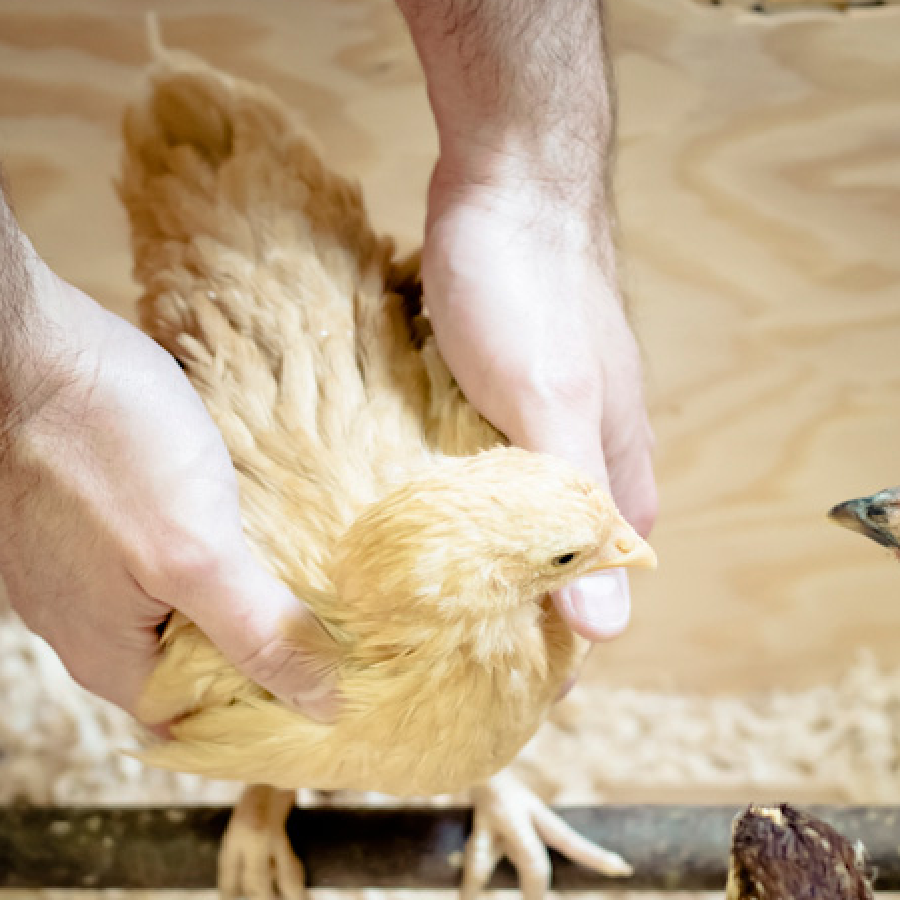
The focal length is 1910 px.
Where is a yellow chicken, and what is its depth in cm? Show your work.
Position in the image: (349, 500)
Endpoints: (205, 67), (476, 890)
Span in the image = sqrt((476 - 205)^2 + (890 - 67)^2) = 866 px
True span: about 23.0 cm
Distance from the camera = focal length * true span / span in the image = 1910 * 23.0 / 866 = 50.7 cm
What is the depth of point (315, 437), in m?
0.50
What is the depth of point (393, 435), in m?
0.51
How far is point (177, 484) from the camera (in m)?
0.47
